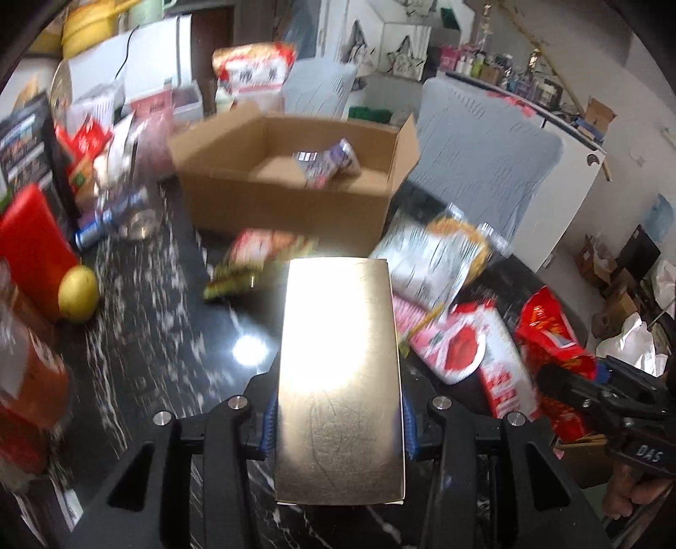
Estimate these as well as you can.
[INFO] farther from camera (the spot at (349, 369) vs the spot at (244, 313)): the spot at (244, 313)
[INFO] estimated 3D distance, the spot at (349, 369) to the spot at (352, 471): 3.6 cm
[INFO] the spot at (475, 204) distance from the spot at (244, 313): 62.4 cm
[INFO] closer: the spot at (475, 204) or the spot at (352, 471): the spot at (352, 471)
